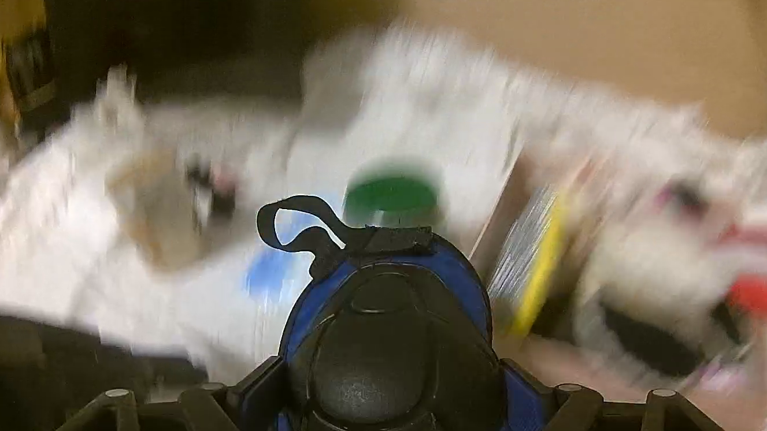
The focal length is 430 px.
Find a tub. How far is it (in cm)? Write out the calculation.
Location: (391, 199)
Opposite edges: (345, 198), (438, 202)
Apparent span = √((438 − 345)² + (202 − 198)²) = 93 px
Physical span ≈ 6.3 cm
Depth = focal length × physical span / apparent span = 430 × 6.3 / 93 = 29.1 cm
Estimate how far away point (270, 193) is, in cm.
45.6
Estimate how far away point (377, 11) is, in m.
0.443
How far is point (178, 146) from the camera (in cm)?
49.8
